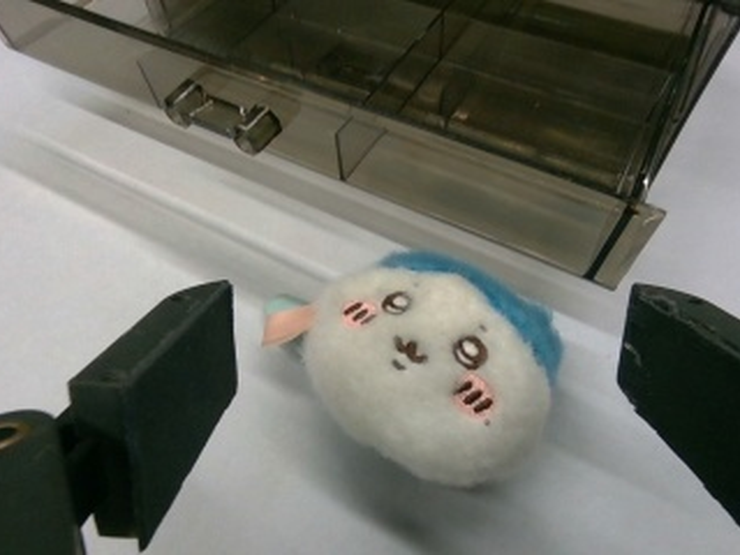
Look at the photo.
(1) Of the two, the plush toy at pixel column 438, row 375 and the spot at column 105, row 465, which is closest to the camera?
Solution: The spot at column 105, row 465
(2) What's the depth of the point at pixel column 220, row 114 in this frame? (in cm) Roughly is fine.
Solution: 14 cm
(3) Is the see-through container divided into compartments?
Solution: Yes, it has dividers inside it.
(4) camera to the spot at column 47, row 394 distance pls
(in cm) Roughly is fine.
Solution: 14 cm
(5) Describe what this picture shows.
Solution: A white and blue plush toy with pink cheeks lies on a white surface between two black gripper jaws, in front of a smoky see-through plastic container.
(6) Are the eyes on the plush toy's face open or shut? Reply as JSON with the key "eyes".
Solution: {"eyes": "open"}
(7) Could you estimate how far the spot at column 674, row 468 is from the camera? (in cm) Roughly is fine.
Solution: 13 cm
